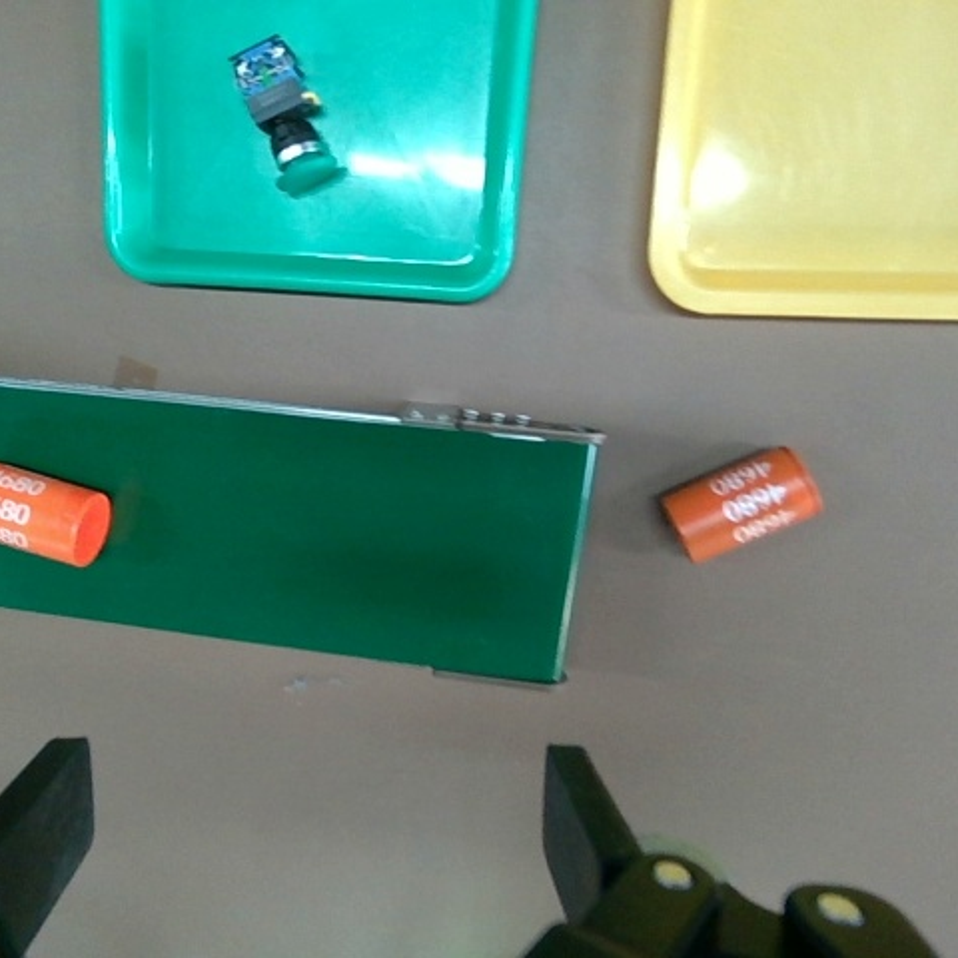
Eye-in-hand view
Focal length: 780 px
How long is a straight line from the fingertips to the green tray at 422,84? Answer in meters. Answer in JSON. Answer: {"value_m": 0.419}
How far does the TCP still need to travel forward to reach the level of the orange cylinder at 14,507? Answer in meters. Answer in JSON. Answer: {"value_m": 0.302}
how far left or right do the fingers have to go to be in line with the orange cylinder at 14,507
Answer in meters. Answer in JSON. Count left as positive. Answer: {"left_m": 0.203}
